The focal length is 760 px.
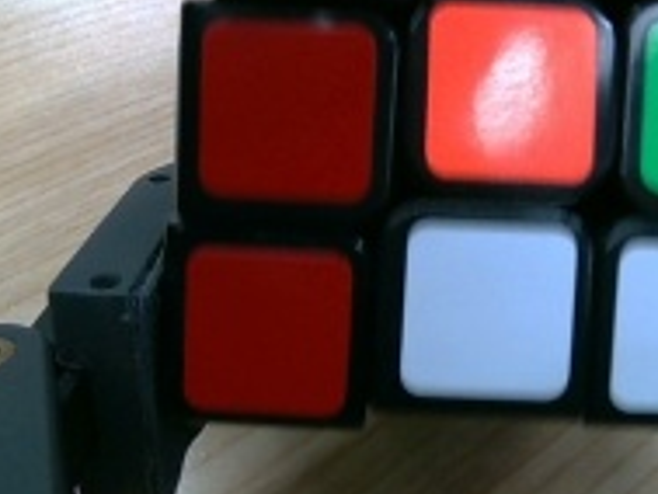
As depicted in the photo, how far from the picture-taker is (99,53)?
0.488 ft

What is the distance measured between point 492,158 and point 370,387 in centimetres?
2.4

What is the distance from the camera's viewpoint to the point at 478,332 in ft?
0.229

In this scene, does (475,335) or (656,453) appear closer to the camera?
(475,335)

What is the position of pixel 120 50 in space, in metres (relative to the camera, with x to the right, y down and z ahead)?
(-0.041, -0.039, 0.149)

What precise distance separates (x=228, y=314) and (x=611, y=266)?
3.6cm

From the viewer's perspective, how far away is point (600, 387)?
71 millimetres

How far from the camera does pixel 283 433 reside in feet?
0.371

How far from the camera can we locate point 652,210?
0.225 feet

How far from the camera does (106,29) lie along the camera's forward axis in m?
0.152

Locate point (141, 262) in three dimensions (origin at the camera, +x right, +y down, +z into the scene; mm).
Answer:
(-19, 1, 78)

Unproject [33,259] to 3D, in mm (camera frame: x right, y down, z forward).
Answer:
(-49, 2, 127)

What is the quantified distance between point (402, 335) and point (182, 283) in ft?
0.069

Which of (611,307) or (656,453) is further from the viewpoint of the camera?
(656,453)

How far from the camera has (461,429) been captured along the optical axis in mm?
113

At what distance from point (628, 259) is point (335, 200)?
0.027 meters

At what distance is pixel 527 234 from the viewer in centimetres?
6.7

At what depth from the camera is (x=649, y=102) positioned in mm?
66

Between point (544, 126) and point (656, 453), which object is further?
point (656, 453)
